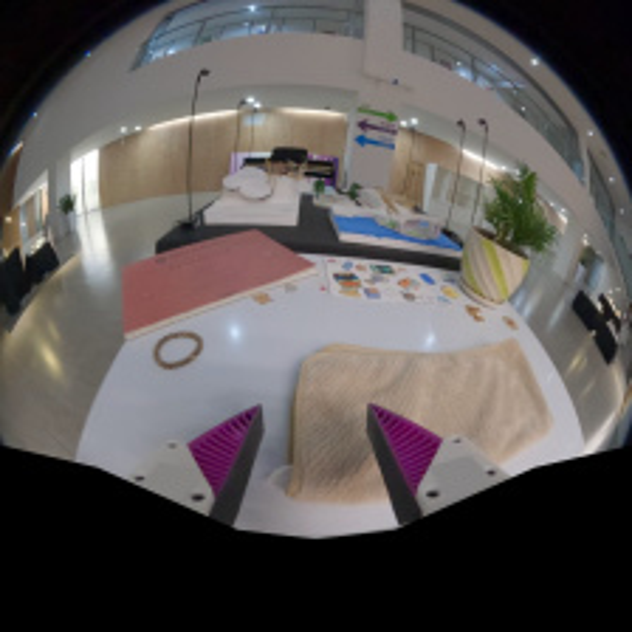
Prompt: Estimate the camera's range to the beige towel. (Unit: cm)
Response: 24.9

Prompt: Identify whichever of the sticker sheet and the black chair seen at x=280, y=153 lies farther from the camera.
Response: black chair

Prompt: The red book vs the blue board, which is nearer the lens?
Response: red book

